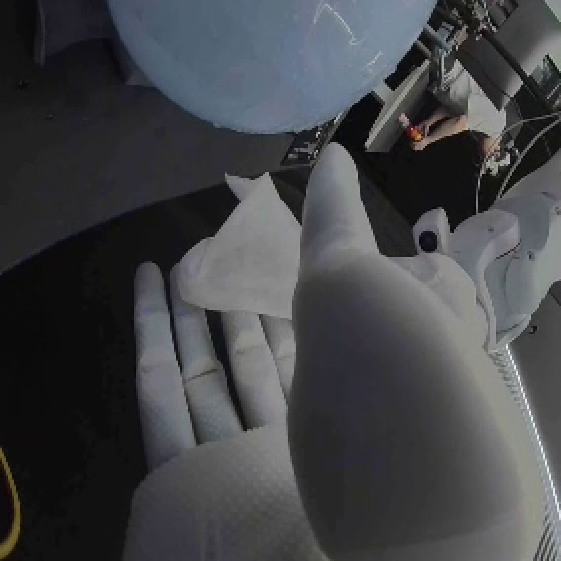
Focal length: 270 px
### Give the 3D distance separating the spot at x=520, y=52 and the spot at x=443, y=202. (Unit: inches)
Around 62.7 in

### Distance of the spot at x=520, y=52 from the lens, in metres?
Around 0.724 m

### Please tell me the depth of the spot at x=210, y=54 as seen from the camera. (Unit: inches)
Around 3.5 in

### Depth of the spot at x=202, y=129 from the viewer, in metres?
Around 0.313 m

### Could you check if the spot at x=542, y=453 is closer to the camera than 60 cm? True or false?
False

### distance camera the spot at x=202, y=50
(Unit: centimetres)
Around 8.9 cm

